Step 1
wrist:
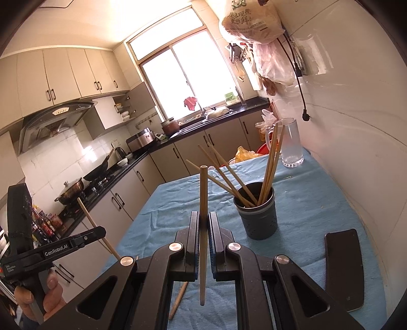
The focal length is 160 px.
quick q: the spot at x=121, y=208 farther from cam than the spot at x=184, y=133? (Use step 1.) No
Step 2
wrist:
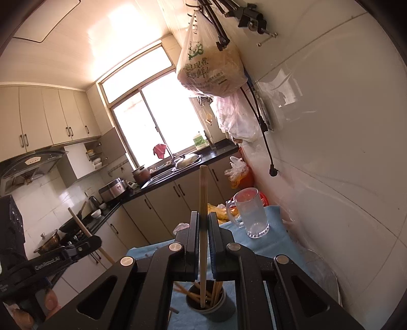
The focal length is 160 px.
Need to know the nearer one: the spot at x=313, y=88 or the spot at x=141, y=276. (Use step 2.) It looks like the spot at x=141, y=276 is nearer.
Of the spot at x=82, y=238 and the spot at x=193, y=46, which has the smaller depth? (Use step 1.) Should be the spot at x=82, y=238.
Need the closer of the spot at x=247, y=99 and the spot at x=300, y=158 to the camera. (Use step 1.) That would be the spot at x=300, y=158.
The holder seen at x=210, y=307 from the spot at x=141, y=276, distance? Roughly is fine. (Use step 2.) It comes to 0.3 m.
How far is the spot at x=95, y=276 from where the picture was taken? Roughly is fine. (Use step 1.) 0.7 m from the camera.
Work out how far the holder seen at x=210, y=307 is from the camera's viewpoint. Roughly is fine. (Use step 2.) It's 0.2 m away.
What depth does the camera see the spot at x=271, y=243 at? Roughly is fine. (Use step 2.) Somewhere near 0.4 m.
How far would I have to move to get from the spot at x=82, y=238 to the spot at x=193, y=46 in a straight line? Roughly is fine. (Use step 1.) Estimated: 2.3 m.
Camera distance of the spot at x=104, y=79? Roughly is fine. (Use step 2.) 1.8 m from the camera.
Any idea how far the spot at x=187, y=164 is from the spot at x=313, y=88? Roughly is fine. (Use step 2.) Approximately 1.5 m.
